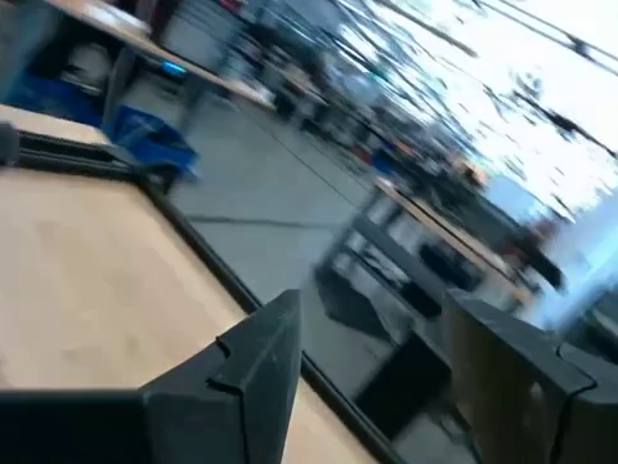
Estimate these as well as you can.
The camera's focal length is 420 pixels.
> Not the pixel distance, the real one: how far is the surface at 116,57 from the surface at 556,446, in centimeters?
264.6 cm
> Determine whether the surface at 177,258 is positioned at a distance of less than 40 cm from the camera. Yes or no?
no
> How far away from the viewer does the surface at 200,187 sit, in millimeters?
3304 mm
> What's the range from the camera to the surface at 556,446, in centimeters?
5.8 cm
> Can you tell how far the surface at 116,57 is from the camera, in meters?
2.273 m
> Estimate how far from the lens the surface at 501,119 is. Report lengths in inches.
142.5 in
